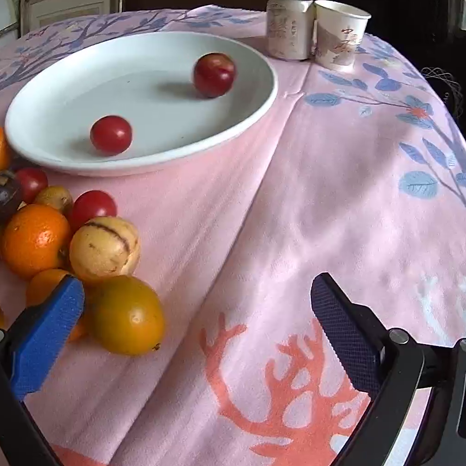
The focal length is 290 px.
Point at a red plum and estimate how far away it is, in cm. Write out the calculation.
Location: (214, 74)
Endpoints: (192, 75), (236, 75)
Apparent size = 236 - 192 = 44 px
True size ≈ 3.9 cm
Distance from the camera = focal length * true size / apparent size = 290 * 3.9 / 44 = 25.7 cm
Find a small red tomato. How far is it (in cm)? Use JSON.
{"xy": [111, 134], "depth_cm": 19.5}
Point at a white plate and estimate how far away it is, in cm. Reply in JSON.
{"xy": [58, 103], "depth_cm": 27.1}
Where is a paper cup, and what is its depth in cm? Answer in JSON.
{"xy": [340, 34], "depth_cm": 27.2}
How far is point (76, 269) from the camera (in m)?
0.128
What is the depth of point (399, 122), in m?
0.223
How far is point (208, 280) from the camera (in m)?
0.149
